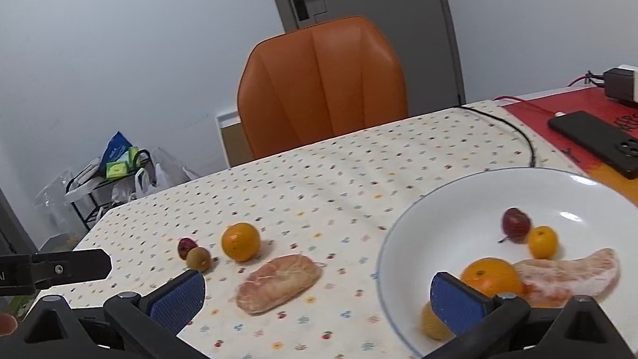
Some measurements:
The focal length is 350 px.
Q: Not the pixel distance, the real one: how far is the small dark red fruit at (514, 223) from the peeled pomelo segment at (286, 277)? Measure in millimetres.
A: ~190mm
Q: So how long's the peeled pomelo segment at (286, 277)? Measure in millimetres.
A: ~74mm
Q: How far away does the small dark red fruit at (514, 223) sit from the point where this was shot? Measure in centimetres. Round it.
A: ~24cm
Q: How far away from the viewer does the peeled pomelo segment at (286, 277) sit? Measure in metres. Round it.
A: ~0.29m
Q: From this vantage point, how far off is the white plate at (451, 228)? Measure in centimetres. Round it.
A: ~27cm
